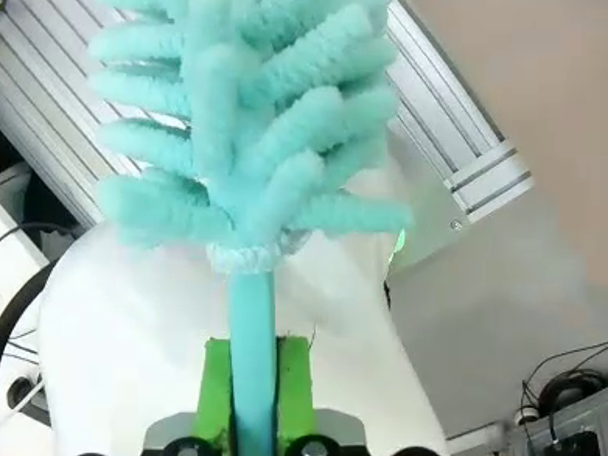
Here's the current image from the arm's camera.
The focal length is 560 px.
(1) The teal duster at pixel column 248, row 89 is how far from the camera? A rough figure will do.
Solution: roughly 10 centimeters
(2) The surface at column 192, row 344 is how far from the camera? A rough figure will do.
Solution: roughly 23 centimeters
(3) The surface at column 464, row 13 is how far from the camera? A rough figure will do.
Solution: roughly 37 centimeters
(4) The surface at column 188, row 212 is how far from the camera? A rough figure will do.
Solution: roughly 10 centimeters
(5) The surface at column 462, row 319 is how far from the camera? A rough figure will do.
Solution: roughly 146 centimeters
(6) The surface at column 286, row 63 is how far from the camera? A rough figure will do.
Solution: roughly 10 centimeters
